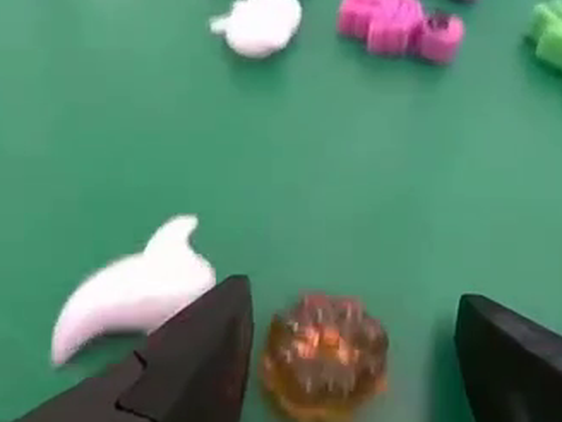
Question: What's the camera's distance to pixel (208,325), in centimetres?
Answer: 8.5 cm

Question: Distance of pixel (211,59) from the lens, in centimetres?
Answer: 15.7 cm

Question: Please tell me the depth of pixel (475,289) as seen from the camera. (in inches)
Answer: 4.6 in

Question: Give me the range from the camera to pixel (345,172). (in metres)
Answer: 0.135 m

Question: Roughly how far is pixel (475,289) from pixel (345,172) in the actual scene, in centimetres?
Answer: 4.1 cm

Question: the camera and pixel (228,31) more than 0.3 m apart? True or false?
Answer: false

